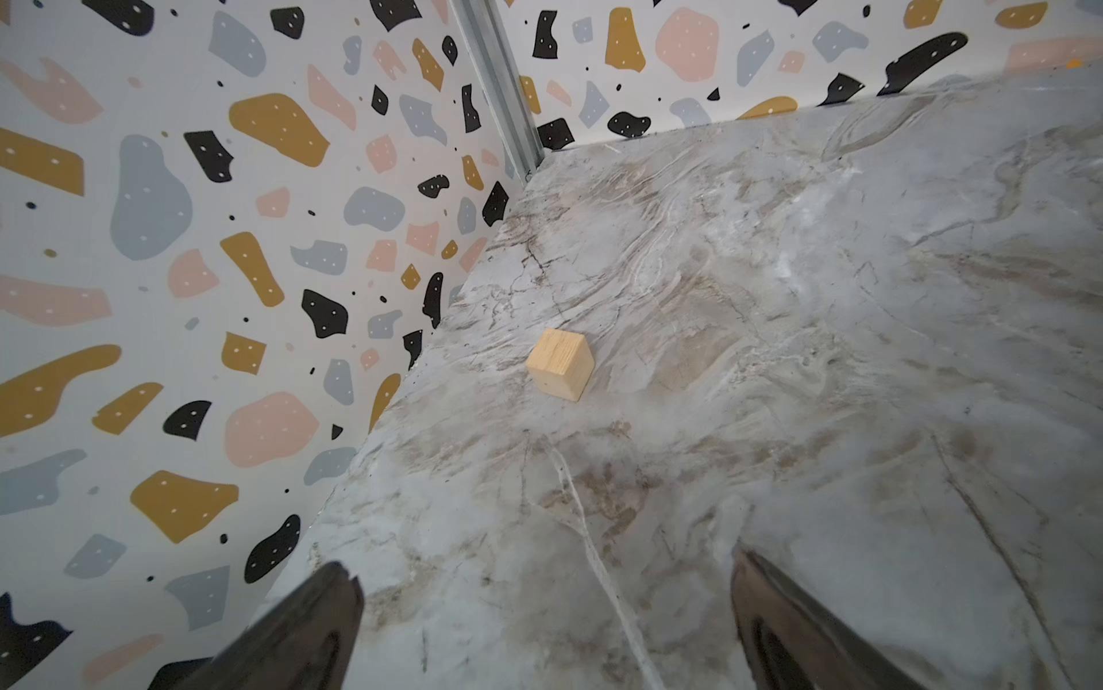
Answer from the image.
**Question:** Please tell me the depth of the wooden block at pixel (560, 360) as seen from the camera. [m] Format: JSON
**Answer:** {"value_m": 0.234}

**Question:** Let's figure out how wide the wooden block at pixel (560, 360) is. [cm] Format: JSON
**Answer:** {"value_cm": 3.9}

